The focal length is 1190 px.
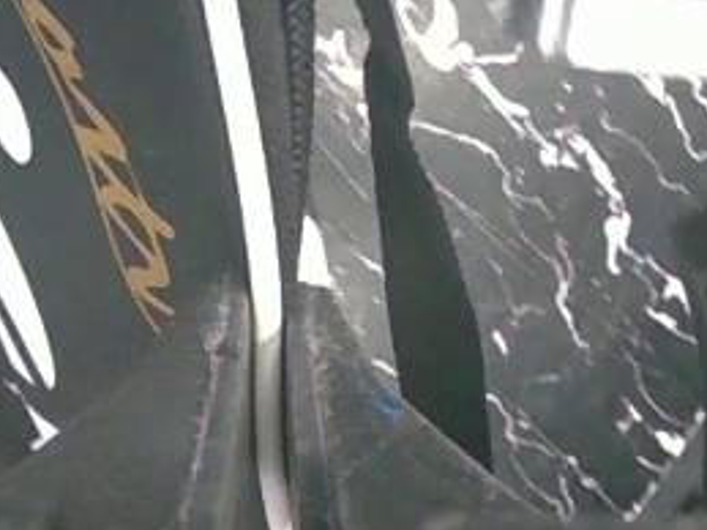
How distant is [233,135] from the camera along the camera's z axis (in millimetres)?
126

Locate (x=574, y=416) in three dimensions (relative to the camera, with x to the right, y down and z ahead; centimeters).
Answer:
(8.0, 5.5, 44.7)

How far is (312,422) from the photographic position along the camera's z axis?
9.9cm

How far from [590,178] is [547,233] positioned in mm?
27

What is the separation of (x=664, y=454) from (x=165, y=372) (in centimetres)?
38.7

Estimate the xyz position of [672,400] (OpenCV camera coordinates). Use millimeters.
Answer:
(121, 51, 465)

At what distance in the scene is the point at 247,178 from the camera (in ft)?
0.417

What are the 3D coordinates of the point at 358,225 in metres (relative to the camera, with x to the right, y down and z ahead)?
(0.001, -0.014, 0.404)

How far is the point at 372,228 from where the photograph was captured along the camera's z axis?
1.331 ft

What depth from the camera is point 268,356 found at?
4.92 inches

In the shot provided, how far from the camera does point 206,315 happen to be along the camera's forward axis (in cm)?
12.6

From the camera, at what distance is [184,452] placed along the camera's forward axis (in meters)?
0.091

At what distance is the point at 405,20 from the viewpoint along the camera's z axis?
0.404 m

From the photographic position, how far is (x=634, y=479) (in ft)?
1.512

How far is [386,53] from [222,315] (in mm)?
288
